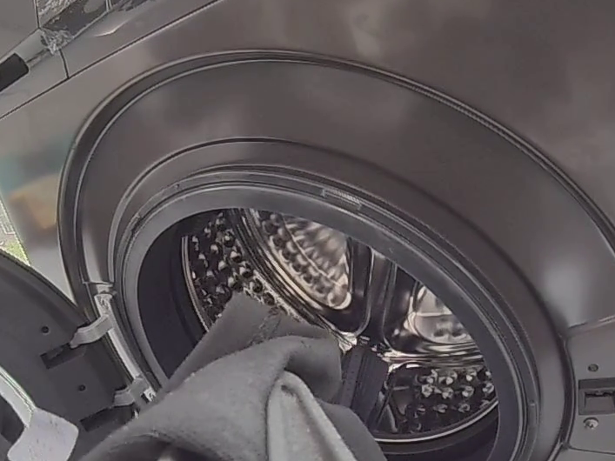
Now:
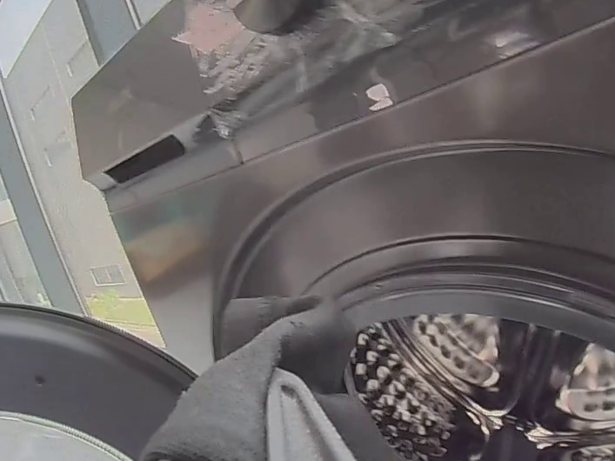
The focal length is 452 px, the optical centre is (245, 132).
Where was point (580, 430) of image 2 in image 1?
[426, 352]
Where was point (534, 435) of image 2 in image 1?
[387, 356]
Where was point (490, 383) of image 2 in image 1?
[343, 305]
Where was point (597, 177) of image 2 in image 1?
[338, 85]
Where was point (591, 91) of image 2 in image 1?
[326, 8]
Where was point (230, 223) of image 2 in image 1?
[64, 135]
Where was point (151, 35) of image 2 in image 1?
out of view
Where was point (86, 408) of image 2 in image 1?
out of view
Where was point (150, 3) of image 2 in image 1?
out of view
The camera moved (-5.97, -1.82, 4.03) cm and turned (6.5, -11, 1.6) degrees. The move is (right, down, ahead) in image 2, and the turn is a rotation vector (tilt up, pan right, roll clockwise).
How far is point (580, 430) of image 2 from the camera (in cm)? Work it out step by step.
Match in image 1: (426, 352)
Lens distortion: too large to triangulate
Depth ≈ 41.6 cm
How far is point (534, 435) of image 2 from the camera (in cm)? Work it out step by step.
Match in image 1: (387, 356)
Lens distortion: too large to triangulate
Depth ≈ 45.5 cm
